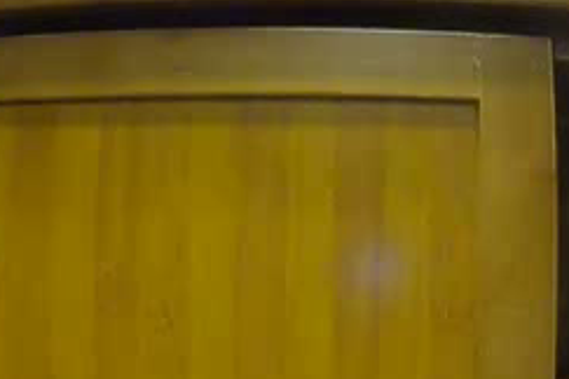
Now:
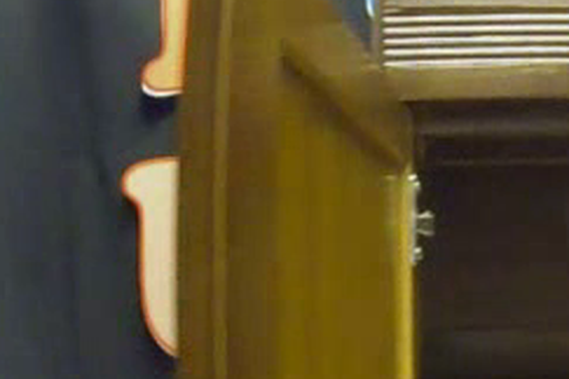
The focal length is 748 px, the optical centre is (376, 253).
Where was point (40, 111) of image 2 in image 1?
out of view
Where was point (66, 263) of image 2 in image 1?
out of view
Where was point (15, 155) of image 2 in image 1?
out of view
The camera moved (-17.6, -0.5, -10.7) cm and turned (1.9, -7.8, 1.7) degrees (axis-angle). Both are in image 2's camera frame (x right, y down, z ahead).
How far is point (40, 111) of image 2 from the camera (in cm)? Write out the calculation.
Same point in image 1: out of view, so can't triangulate
Depth ≈ 98.4 cm
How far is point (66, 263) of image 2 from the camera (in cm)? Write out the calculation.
Same point in image 1: out of view, so can't triangulate
Depth ≈ 99.3 cm
